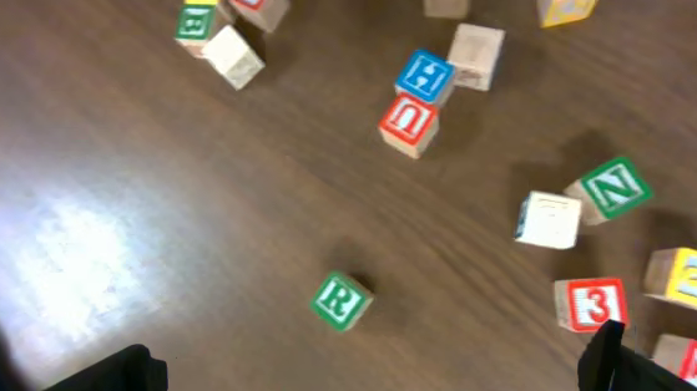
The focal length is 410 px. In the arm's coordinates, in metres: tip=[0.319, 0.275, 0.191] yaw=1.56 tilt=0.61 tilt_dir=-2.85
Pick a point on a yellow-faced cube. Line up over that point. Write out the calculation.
Yellow-faced cube: at (692, 278)
Going straight down, the gripper lands at: (410, 314)
Error right in the image ≈ 0.161 m
Error up in the image ≈ 0.026 m
Image right, in the arm's axes = (cos(yaw), sin(yaw)) = (cos(1.56), sin(1.56)) = (0.011, 1.000)
Image up, in the arm's axes = (-sin(yaw), cos(yaw)) = (-1.000, 0.011)
Move = error right × image right + error up × image up = 0.161 × (0.011, 1.000) + 0.026 × (-1.000, 0.011) = (-0.024, 0.161) m
Target = tip + move = (0.319, 0.275) + (-0.024, 0.161) = (0.295, 0.436) m
Length of the move = √((-0.024)² + 0.161²) = 0.163 m
Already lined up (within 0.02 m)? 0.163 ≥ 0.02, so no
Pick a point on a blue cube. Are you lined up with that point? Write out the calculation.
Blue cube: at (425, 79)
Going straight down, the gripper lands at: (410, 314)
Error right in the image ≈ 0.015 m
Error up in the image ≈ 0.159 m
Image right, in the arm's axes = (cos(yaw), sin(yaw)) = (cos(1.56), sin(1.56)) = (0.011, 1.000)
Image up, in the arm's axes = (-sin(yaw), cos(yaw)) = (-1.000, 0.011)
Move = error right × image right + error up × image up = 0.015 × (0.011, 1.000) + 0.159 × (-1.000, 0.011) = (-0.159, 0.017) m
Target = tip + move = (0.319, 0.275) + (-0.159, 0.017) = (0.160, 0.292) m
Length of the move = √((-0.159)² + 0.017²) = 0.160 m
Lined up (within 0.02 m)? 0.160 ≥ 0.02, so no
